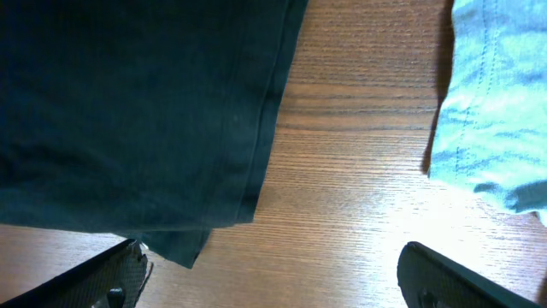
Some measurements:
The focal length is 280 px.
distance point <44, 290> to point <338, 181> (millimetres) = 159
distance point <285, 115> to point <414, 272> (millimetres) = 116
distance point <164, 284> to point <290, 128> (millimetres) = 181
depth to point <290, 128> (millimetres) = 180
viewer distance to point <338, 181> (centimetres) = 18.7
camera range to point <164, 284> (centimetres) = 24.4
